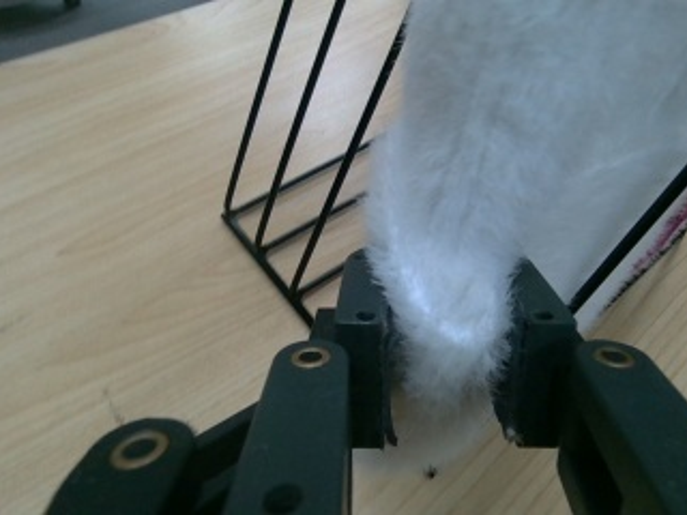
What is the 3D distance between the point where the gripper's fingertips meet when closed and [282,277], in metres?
0.12

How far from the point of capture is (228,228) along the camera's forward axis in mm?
242

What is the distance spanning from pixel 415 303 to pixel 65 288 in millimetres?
196

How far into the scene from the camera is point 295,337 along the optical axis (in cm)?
20.6

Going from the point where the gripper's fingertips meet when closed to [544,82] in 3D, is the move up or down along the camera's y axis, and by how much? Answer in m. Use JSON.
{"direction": "up", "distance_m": 0.037}

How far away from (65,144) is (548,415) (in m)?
0.30

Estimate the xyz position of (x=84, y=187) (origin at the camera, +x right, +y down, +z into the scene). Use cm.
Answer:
(-13.8, -3.7, 26.0)

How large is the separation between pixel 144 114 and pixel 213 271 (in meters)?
0.13

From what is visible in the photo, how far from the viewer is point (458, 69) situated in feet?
0.25

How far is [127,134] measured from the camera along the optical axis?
11.28 inches

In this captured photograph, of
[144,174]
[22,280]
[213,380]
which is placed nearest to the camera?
[213,380]

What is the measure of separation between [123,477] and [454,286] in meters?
0.06

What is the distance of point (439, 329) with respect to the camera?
83 millimetres

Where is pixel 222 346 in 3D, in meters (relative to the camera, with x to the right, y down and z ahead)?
(-0.051, 0.038, 0.204)

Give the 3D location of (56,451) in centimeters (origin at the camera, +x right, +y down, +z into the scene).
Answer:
(-10.5, 7.2, 18.0)

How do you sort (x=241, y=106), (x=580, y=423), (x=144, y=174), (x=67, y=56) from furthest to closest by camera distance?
(x=67, y=56)
(x=241, y=106)
(x=144, y=174)
(x=580, y=423)

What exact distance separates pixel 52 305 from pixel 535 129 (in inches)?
8.55

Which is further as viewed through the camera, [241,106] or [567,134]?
[241,106]

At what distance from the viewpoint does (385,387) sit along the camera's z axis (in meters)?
0.08

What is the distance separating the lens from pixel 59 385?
195 mm

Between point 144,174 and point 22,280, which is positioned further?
point 144,174

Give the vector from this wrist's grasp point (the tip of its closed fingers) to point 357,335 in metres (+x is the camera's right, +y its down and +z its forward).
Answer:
(-0.018, 0.007, -0.034)

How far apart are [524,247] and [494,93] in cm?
3.1

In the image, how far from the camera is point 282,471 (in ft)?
0.17

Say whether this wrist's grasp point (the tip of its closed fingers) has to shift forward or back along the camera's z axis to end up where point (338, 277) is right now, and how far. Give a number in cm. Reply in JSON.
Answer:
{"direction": "forward", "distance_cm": 11.3}

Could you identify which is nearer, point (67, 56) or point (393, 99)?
point (393, 99)

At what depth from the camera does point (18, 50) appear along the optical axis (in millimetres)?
1379
